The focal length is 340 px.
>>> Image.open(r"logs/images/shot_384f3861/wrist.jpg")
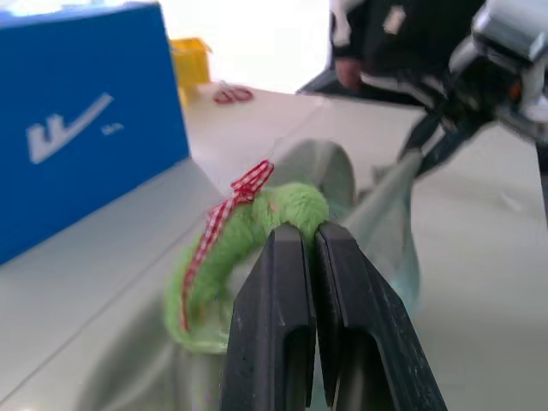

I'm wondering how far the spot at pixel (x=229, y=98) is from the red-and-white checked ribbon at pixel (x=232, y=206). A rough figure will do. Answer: Just about 0.71 metres.
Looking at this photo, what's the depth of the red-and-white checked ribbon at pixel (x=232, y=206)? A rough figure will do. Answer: 0.11 metres from the camera.
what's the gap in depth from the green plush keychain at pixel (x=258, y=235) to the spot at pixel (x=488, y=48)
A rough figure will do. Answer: 0.10 metres.
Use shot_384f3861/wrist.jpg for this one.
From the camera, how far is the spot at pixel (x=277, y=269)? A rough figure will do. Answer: The camera is 0.07 metres from the spot at pixel (x=277, y=269).
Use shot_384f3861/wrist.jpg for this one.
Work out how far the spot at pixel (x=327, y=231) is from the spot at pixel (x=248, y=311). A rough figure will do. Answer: Roughly 0.03 metres in a straight line.
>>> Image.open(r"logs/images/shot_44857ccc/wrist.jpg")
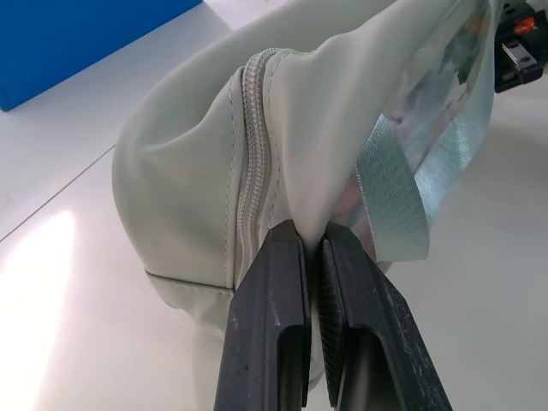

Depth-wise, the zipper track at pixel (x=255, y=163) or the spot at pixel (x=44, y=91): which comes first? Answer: The zipper track at pixel (x=255, y=163) is nearer.
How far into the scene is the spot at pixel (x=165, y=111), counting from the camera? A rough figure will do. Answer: About 0.11 metres from the camera.
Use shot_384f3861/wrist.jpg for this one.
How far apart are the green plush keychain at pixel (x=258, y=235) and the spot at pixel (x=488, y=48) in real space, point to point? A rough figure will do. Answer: approx 0.21 metres
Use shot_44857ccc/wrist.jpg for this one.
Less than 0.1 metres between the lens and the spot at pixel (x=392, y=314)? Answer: Yep.
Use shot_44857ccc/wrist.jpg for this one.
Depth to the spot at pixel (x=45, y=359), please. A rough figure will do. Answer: 0.20 metres, roughly.
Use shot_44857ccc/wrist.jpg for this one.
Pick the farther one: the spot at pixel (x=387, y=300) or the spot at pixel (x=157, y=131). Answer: Looks like the spot at pixel (x=157, y=131).
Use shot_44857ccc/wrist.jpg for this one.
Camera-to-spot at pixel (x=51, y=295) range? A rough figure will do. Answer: 0.23 metres or so.
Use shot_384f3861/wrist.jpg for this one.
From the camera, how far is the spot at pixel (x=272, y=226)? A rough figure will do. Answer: I'd estimate 0.10 metres.
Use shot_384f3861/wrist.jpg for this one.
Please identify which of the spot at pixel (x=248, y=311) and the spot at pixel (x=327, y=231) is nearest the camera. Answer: The spot at pixel (x=248, y=311) is the nearer one.
